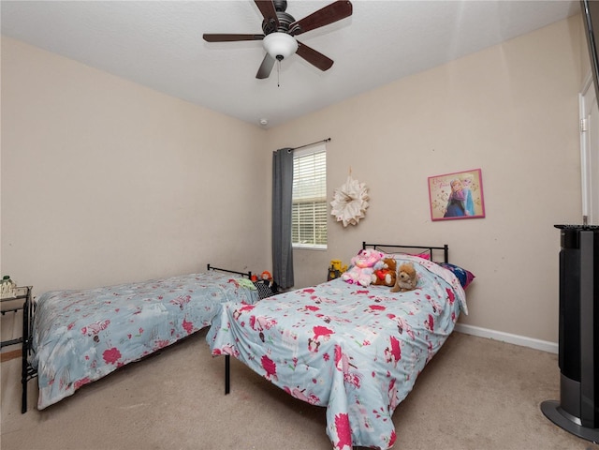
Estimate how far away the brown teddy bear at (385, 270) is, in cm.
249.4
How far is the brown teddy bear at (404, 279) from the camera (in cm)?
225.8
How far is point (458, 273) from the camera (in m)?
2.549
